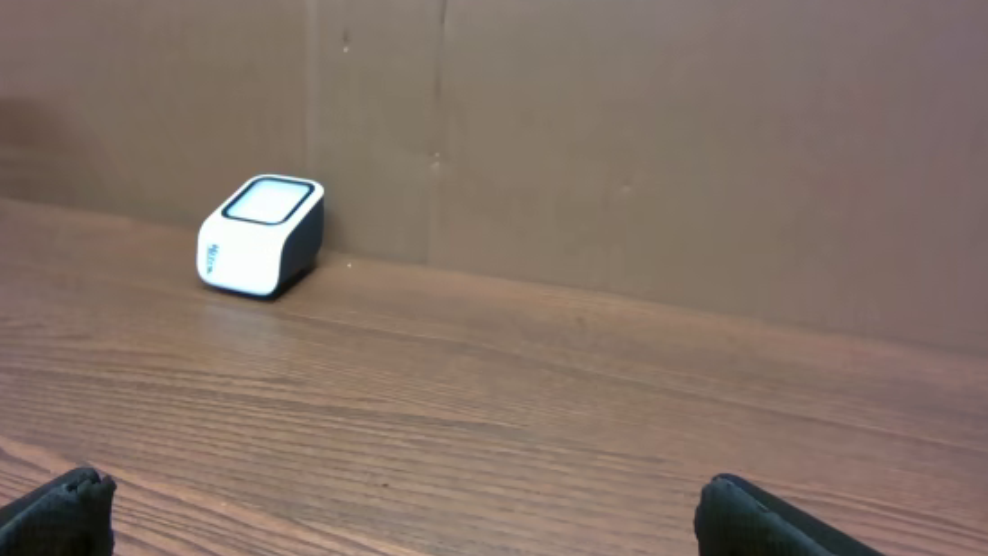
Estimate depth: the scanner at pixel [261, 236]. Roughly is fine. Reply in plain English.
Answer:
540 mm, roughly.
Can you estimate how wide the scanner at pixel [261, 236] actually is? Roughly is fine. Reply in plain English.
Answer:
116 mm, roughly.
